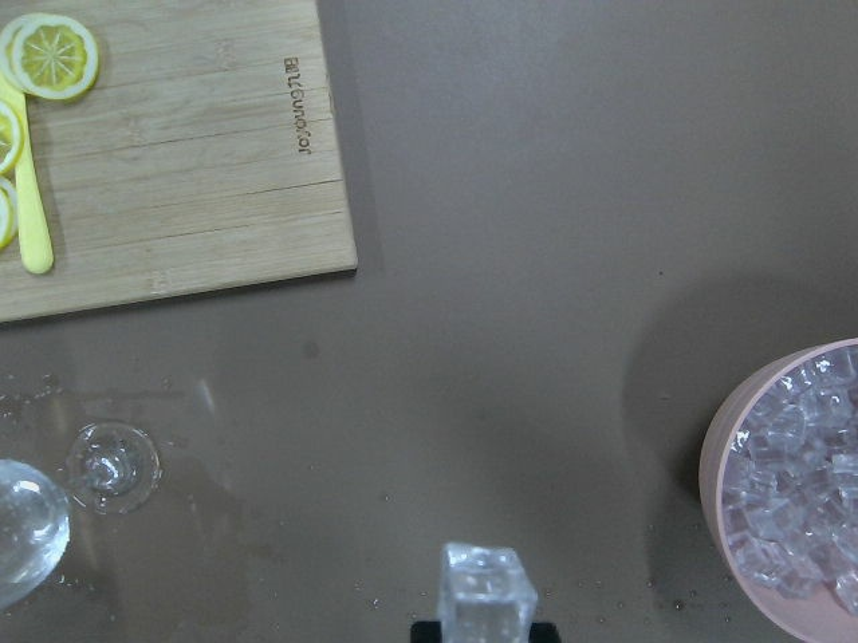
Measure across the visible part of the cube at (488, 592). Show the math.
Real size ≈ 2.4 cm
Edge pixels: (440, 592), (536, 592)
Size in the image = 536 − 440 = 96 px
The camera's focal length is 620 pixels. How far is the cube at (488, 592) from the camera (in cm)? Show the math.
Distance = focal length × real size / size in the image = 620 × 2.4 / 96 = 15.5 cm
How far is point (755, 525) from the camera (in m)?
0.42
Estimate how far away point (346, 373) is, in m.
0.47
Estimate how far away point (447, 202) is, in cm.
46.4
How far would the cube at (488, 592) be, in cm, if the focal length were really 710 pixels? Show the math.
Distance = focal length × real size / size in the image = 710 × 2.4 / 96 = 17.8 cm
